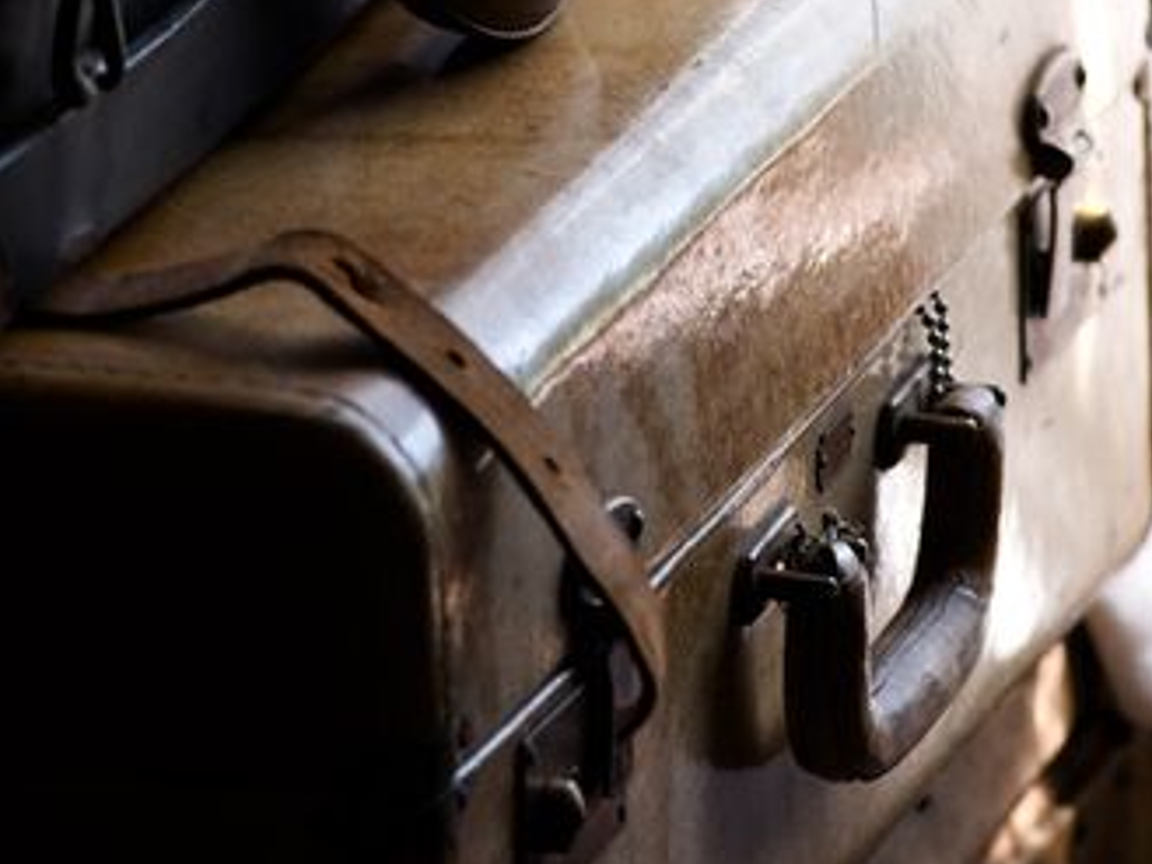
What's the camera depth reading for the leather strap loop at (428, 369)?
a: 2.2ft b: 4.0ft c: 1.2ft
Answer:
b: 4.0ft
